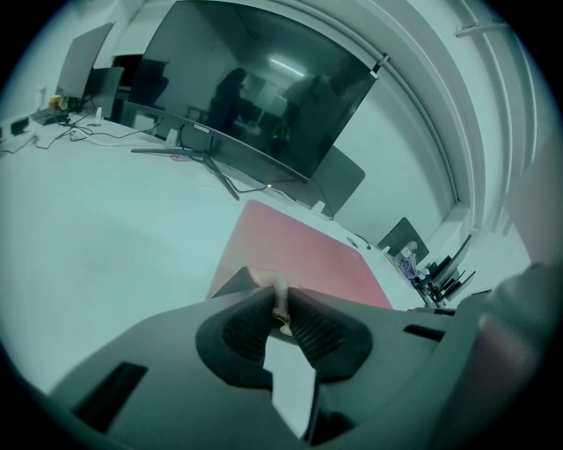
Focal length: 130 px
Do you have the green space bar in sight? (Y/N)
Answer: N
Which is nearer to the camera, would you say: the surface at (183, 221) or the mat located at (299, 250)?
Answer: The surface at (183, 221)
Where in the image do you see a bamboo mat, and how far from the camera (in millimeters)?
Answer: Not in this picture
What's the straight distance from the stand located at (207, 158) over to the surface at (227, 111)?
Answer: 164 mm
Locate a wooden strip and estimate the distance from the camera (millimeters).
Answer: No wooden strip in view
